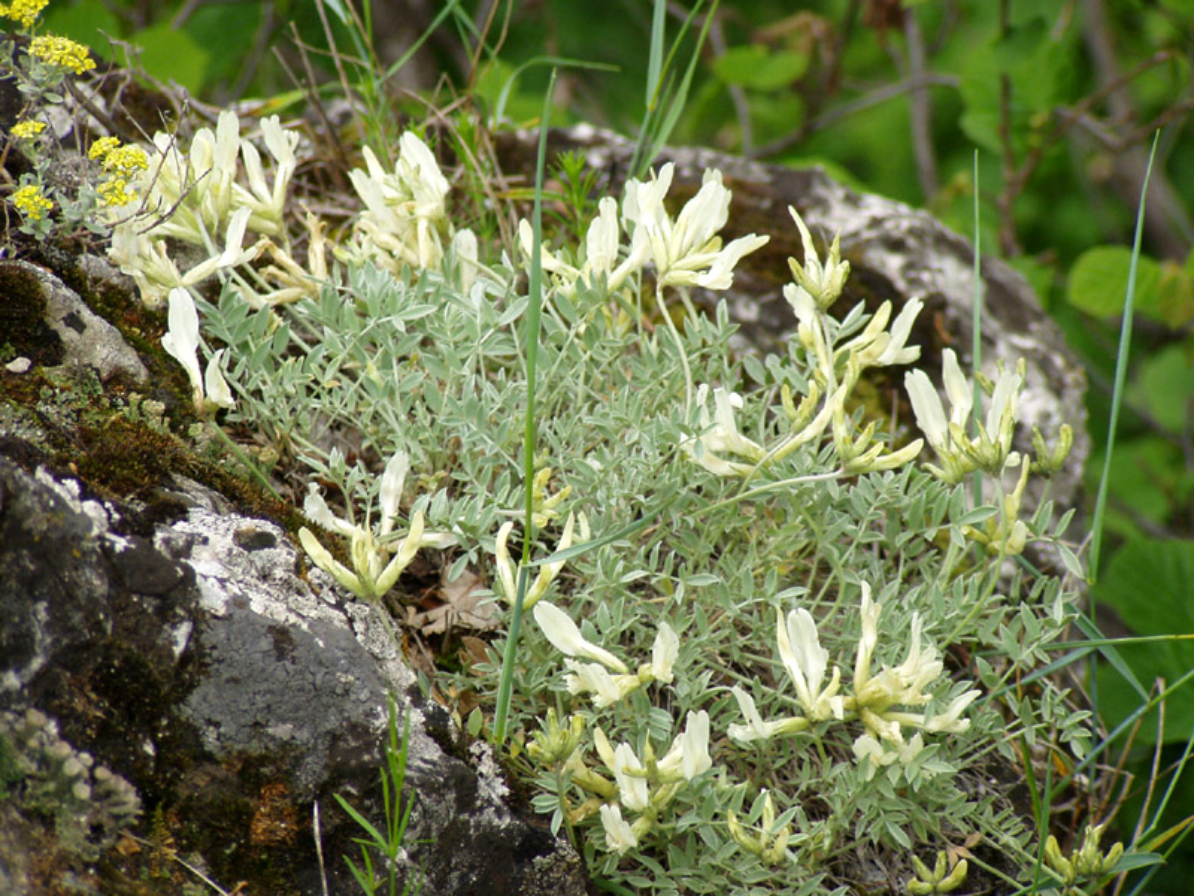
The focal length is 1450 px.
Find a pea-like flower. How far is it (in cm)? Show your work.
Pixel: (367, 542)
Edge pixels: (317, 565), (421, 512)
Apparent size = sqrt((421 - 317)^2 + (565 - 512)^2) = 117 px
Actual size ≈ 2.6 cm
Distance from the camera = focal length * actual size / apparent size = 1450 * 2.6 / 117 = 32.2 cm
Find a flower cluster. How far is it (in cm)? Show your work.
Pixel: (824, 383)
Edge pixels: (746, 475), (887, 302)
Apparent size = sqrt((887 - 746)^2 + (475 - 302)^2) = 223 px
Actual size ≈ 5.4 cm
Distance from the camera = focal length * actual size / apparent size = 1450 * 5.4 / 223 = 35.1 cm
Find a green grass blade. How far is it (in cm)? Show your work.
Pixel: (530, 421)
Edge pixels: (500, 744), (554, 69)
Apparent size = sqrt((554 - 500)^2 + (744 - 69)^2) = 677 px
Actual size ≈ 14.9 cm
Distance from the camera = focal length * actual size / apparent size = 1450 * 14.9 / 677 = 31.9 cm
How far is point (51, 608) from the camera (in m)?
0.29
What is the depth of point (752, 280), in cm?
48.2
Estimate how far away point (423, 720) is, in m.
0.32
